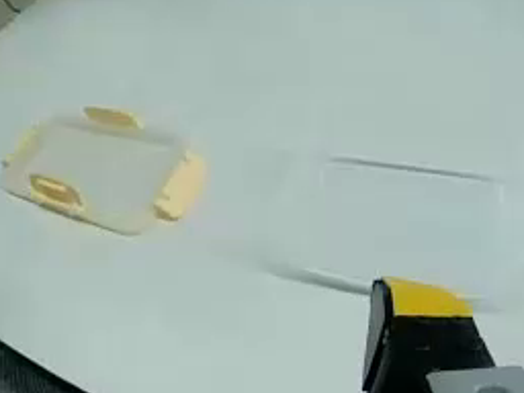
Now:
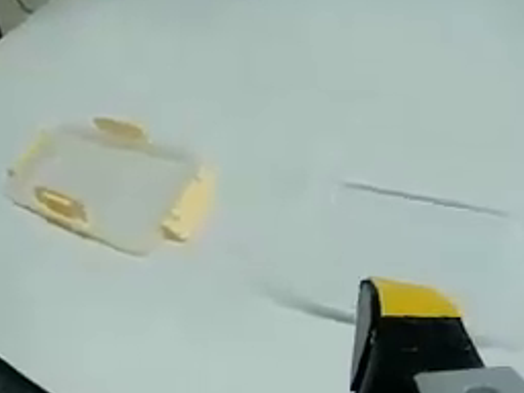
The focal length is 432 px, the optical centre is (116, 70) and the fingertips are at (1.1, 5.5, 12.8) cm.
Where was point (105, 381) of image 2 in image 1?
[110, 361]
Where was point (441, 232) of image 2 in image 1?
[430, 202]
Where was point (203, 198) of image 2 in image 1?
[193, 178]
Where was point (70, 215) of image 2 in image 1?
[65, 201]
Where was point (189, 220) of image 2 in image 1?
[180, 199]
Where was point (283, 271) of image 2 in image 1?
[276, 244]
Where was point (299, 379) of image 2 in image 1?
[300, 349]
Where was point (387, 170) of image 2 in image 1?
[374, 145]
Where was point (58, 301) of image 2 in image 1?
[58, 285]
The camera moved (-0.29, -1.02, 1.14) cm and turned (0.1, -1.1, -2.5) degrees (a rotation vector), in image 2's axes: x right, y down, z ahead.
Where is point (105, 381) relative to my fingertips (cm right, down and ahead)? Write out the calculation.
Match in image 1: (110, 361)
Lens distortion: too large to triangulate
Depth ~ 22.6 cm
Right of the camera ~ -0.7 cm
Down from the camera ~ 20.1 cm
From the fingertips = (right, down, depth) - fingertips = (-0.7, 20.1, 22.6) - (1.1, 5.5, 12.8) = (-1.8, 14.6, 9.8) cm
Would the fingertips close on that exact spot? no
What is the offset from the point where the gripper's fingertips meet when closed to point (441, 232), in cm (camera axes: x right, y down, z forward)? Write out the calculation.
Match in image 1: (430, 202)
Lens distortion: too large to triangulate
Depth ~ 22.6 cm
Right of the camera ~ 23.0 cm
Down from the camera ~ 11.5 cm
From the fingertips = (right, down, depth) - fingertips = (23.0, 11.5, 22.6) - (1.1, 5.5, 12.8) = (21.9, 6.0, 9.8) cm
Would the fingertips close on that exact spot? no
